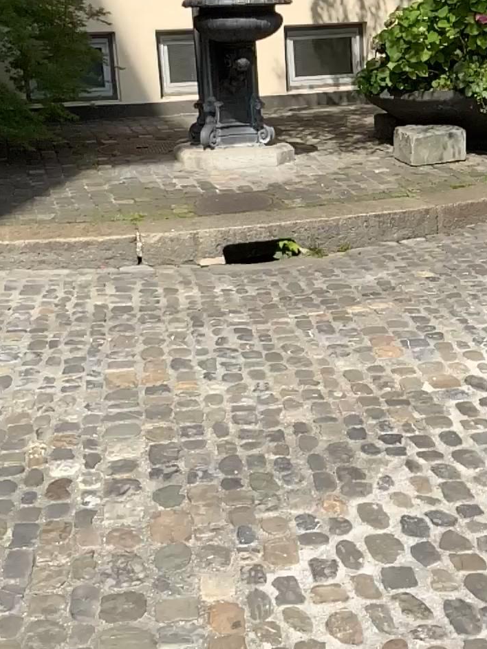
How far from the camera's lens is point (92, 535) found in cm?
271

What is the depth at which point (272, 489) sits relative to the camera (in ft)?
9.51

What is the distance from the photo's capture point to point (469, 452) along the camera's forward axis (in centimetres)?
303

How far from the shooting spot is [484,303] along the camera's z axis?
14.7 feet

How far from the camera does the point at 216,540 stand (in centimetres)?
265

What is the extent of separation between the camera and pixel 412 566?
97.6 inches

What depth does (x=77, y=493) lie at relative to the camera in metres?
2.92
